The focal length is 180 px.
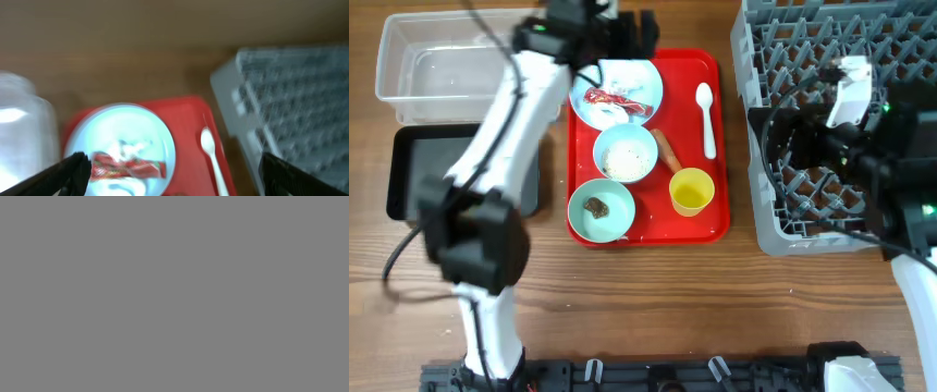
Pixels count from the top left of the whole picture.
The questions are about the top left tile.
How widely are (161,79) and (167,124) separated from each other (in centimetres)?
11.2

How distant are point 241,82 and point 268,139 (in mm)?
126

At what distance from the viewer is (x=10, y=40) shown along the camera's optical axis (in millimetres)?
311

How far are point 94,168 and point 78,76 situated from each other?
0.613ft

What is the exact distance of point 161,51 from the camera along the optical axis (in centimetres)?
45.6

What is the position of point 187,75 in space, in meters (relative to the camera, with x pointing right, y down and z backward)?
(0.033, -0.058, -0.459)

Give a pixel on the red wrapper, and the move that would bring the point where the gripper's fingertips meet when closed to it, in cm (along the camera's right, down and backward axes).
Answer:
(128, 165), offset (-8.7, 9.4, -23.9)

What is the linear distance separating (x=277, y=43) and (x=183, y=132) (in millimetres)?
433

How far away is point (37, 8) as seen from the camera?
0.267 m

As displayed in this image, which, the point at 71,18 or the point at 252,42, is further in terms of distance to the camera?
the point at 252,42

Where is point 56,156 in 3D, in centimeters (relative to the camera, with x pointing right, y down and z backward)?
(-20.3, 9.9, -30.0)

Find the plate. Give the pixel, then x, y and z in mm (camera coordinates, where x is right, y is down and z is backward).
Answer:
(137, 122), at (-78, 50, -367)

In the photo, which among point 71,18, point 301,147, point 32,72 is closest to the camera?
point 71,18

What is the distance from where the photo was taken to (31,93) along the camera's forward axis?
327mm

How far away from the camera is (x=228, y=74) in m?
0.412

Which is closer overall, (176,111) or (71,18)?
(71,18)

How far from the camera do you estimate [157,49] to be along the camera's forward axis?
1.456ft

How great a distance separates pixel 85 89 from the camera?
1.193 feet

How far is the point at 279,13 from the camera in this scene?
0.417m
